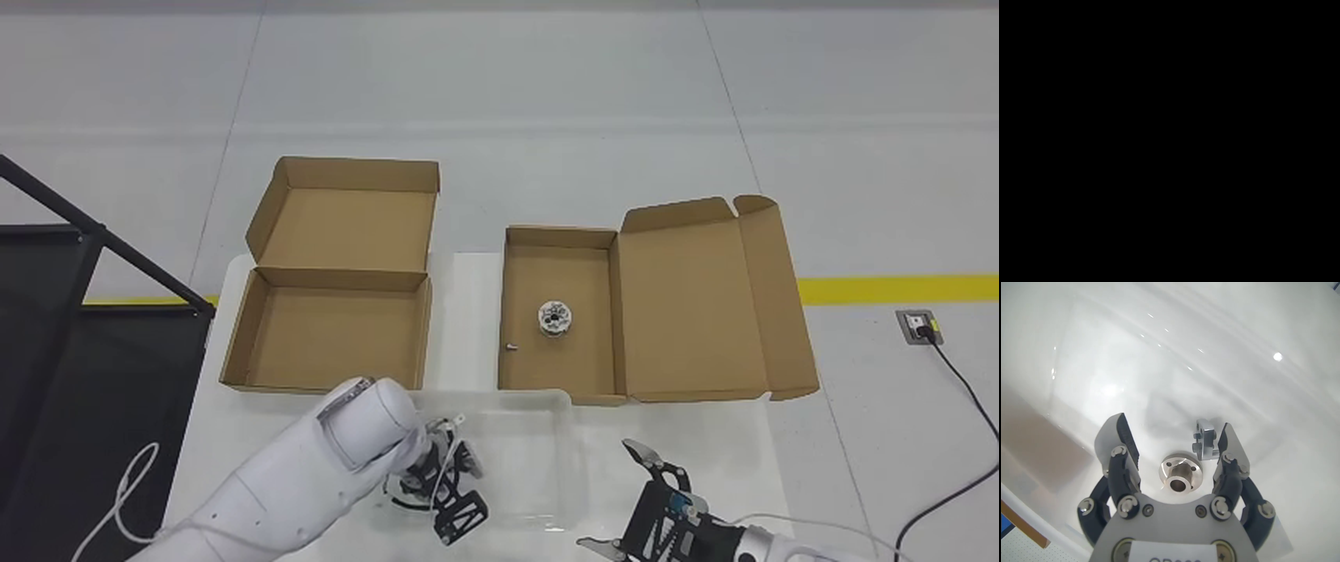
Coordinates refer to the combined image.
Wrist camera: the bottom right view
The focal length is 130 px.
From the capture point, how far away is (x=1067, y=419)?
6.72 inches

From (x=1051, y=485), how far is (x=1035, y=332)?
0.591ft

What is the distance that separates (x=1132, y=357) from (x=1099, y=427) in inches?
3.85

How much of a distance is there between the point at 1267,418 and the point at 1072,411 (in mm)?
229

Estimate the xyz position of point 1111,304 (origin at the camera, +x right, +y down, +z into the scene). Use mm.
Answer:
(-52, -111, 112)

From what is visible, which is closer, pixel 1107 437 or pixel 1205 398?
pixel 1107 437

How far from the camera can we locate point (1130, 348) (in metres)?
0.12

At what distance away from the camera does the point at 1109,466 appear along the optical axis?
7.9cm

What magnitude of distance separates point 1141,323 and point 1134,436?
119 mm

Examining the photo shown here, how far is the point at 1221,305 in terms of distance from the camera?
96mm

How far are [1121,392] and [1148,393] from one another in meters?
0.03

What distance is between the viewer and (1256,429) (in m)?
0.13

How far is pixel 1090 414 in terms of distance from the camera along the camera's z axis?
0.16m

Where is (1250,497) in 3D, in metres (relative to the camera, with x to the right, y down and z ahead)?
(0.050, 0.045, 0.074)

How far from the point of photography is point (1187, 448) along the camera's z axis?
0.15 metres

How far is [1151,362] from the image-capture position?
12.4cm

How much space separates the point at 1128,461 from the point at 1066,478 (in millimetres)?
117

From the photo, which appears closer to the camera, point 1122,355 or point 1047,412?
point 1122,355

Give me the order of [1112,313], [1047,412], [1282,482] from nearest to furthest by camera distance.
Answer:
[1112,313] → [1282,482] → [1047,412]

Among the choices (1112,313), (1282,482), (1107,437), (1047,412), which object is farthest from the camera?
(1047,412)

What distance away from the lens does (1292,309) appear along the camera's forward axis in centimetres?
8.6

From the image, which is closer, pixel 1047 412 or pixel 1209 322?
pixel 1209 322

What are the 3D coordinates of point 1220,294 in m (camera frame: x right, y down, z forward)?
(0.042, -0.103, 0.094)
